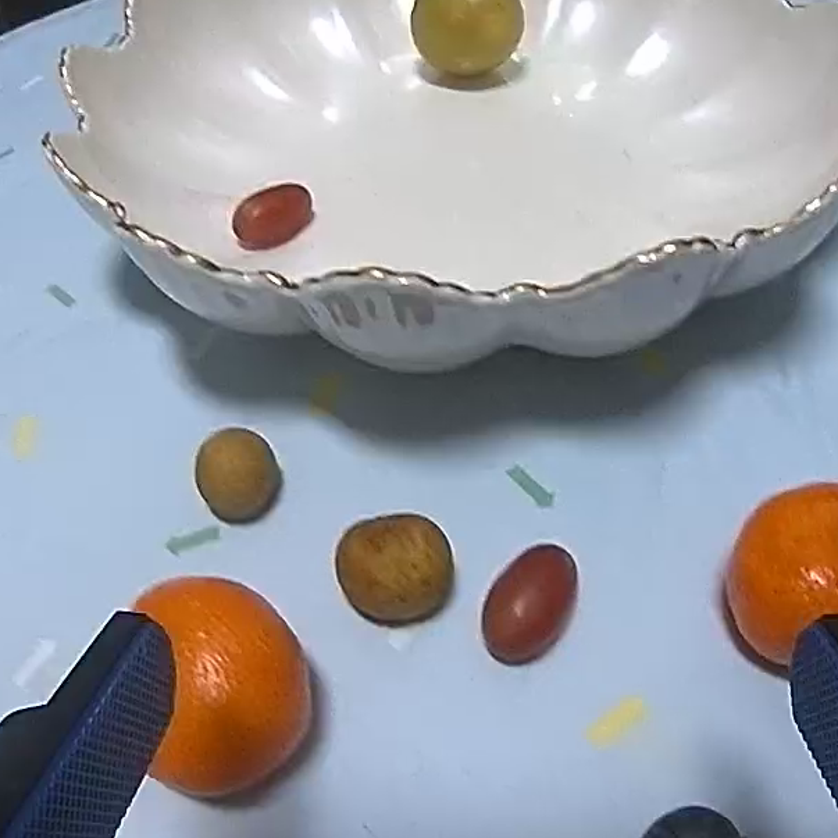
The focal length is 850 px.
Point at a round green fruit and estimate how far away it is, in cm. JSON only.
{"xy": [469, 22], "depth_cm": 33.0}
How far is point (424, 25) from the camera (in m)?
0.339
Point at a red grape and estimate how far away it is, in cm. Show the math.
Location: (531, 602)
Edge pixels: (500, 662), (558, 547)
Span in the image = √((558 − 500)² + (662 − 547)²) = 129 px
Real span ≈ 3.0 cm
Depth = focal length × real span / span in the image = 850 × 3.0 / 129 = 19.8 cm
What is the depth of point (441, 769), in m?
0.176
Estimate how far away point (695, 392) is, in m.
0.247
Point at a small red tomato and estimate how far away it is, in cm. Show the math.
Location: (271, 213)
Edge pixels: (235, 235), (311, 197)
Span in the image = √((311 − 235)² + (235 − 197)²) = 85 px
Real span ≈ 2.9 cm
Depth = focal length × real span / span in the image = 850 × 2.9 / 85 = 29.0 cm
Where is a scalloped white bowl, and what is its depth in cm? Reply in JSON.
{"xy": [633, 280], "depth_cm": 18.4}
